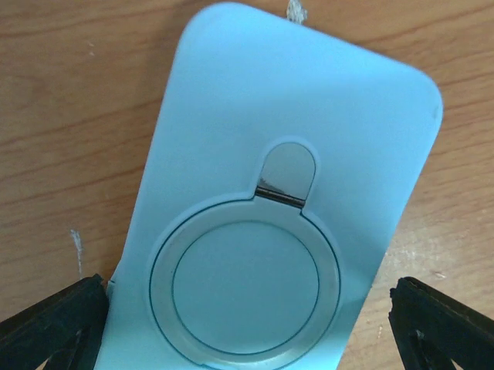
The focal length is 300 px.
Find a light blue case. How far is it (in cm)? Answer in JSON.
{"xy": [294, 138], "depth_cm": 8.1}
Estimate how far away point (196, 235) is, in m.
0.083
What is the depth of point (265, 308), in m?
0.087
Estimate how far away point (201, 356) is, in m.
0.087
